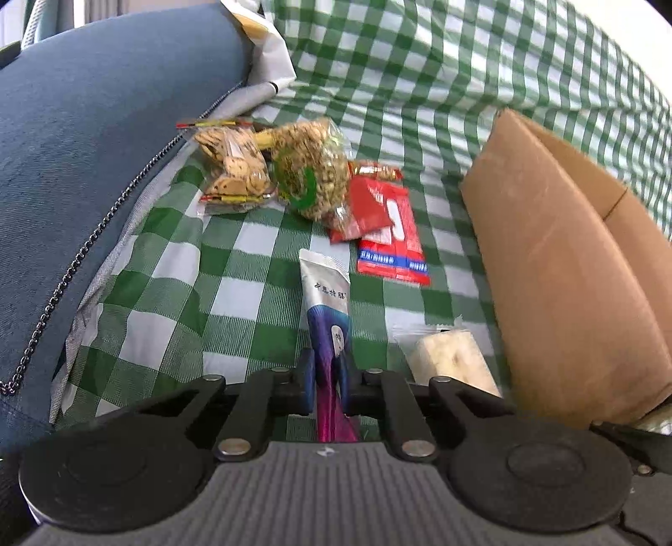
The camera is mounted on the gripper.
Could you work out the distance between the zip near (88, 244) and the silver-and-purple sachet near (327, 311)? Give it in millimetres. Just the number.
167
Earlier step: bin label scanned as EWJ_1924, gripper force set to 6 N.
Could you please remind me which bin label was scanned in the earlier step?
EWJ_1924
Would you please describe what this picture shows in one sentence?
A dark gripper is around a silver and purple sachet on a green and white checked cloth, with other small packets, a brown cardboard box and a blue denim-like item nearby.
Find the depth of the zip near (88, 244). Give it in millimetres. Just the number.
165
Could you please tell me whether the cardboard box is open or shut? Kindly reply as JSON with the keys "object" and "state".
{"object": "cardboard box", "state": "open"}
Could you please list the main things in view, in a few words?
Snack packets, cardboard box, checked cloth, blue denim-like item, gripper
